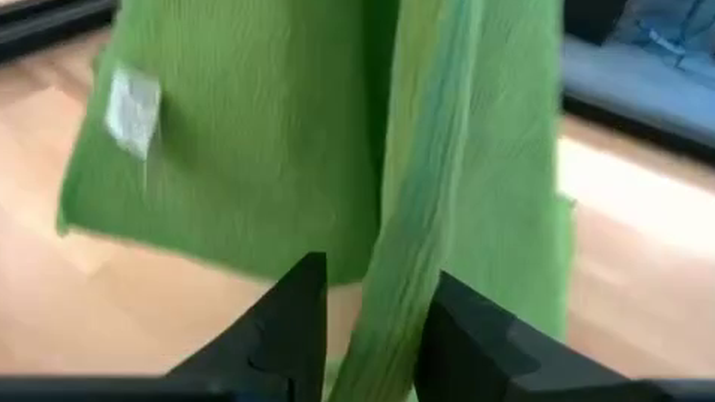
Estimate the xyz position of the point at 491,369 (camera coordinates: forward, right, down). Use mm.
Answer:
(62, 17, 21)

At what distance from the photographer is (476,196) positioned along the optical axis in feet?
0.444

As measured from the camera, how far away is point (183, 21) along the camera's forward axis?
12.1cm

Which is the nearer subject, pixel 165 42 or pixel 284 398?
pixel 284 398

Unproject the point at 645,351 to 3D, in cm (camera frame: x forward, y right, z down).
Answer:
(25.5, 14.5, 7.6)

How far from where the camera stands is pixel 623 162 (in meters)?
0.373

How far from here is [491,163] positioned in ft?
0.441

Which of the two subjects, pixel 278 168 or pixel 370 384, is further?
pixel 278 168

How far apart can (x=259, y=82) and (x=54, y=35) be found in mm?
405

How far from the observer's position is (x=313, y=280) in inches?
3.41

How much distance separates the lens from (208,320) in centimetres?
23.9

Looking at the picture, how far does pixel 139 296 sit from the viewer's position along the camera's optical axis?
0.802 ft

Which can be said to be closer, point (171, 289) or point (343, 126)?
point (343, 126)

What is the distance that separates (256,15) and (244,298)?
16.9cm

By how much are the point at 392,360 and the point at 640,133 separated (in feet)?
1.251

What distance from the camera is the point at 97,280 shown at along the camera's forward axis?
24.8 centimetres
